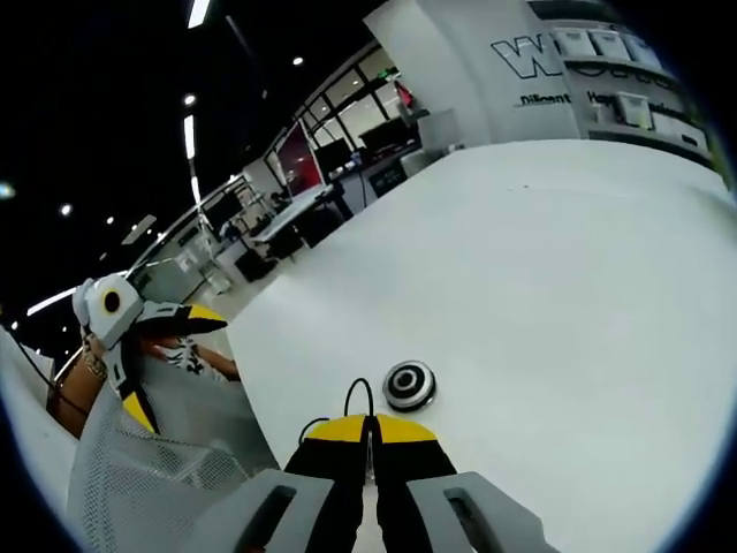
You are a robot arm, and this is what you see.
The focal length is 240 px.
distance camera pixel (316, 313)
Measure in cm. Roughly 36.8 centimetres.
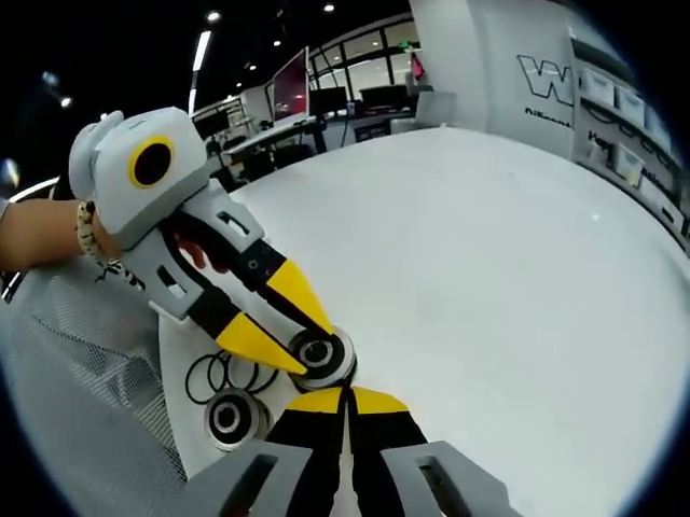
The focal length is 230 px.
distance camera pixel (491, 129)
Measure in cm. Roughly 138.6 centimetres.
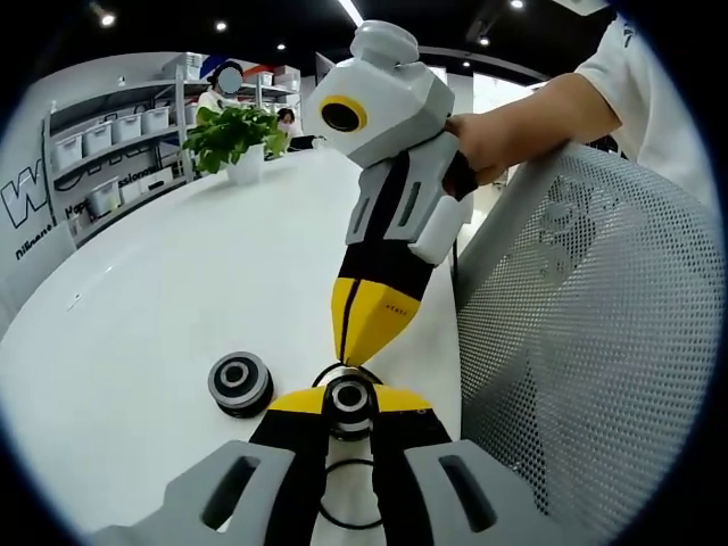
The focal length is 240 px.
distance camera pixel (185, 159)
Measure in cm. Roughly 178.0 centimetres.
